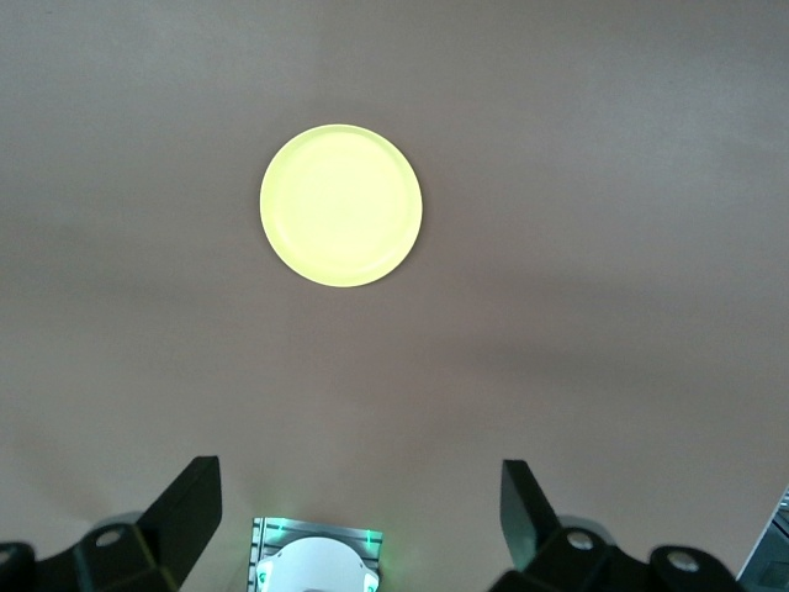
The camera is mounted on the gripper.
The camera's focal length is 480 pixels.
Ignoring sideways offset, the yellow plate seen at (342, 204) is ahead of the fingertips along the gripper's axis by 41.4 cm.
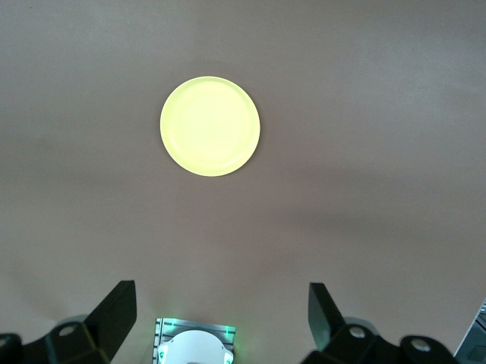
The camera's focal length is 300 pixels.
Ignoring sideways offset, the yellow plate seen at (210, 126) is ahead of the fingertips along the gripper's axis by 41.4 cm.
